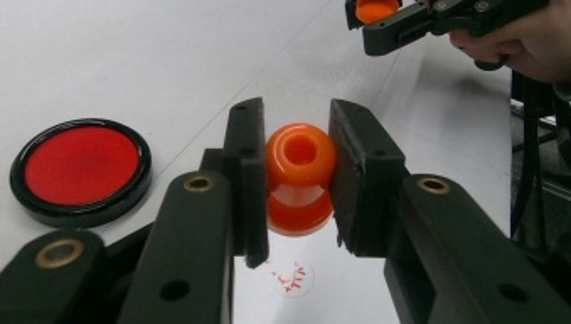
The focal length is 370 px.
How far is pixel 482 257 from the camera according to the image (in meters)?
0.05

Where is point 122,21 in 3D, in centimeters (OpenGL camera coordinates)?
(-14.2, 12.2, -31.1)

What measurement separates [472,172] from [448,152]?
0.070 feet

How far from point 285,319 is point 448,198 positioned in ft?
0.40

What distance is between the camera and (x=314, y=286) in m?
0.18

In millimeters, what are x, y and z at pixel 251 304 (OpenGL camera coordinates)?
(-16, -66, -168)

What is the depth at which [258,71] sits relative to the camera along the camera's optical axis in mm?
295

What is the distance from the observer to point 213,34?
1.056ft

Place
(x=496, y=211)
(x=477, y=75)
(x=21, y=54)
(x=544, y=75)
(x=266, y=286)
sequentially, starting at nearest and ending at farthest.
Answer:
1. (x=266, y=286)
2. (x=496, y=211)
3. (x=21, y=54)
4. (x=544, y=75)
5. (x=477, y=75)

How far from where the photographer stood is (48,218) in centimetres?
16.8

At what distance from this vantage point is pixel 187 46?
0.993 ft

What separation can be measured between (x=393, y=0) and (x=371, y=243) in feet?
0.69

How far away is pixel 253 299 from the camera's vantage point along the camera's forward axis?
0.557 ft

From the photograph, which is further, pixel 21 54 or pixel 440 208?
pixel 21 54

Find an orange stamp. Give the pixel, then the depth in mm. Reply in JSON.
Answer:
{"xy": [300, 179], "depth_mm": 91}

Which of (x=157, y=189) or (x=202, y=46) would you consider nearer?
(x=157, y=189)

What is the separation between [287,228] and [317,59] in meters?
0.25

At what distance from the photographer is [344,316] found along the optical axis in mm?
173
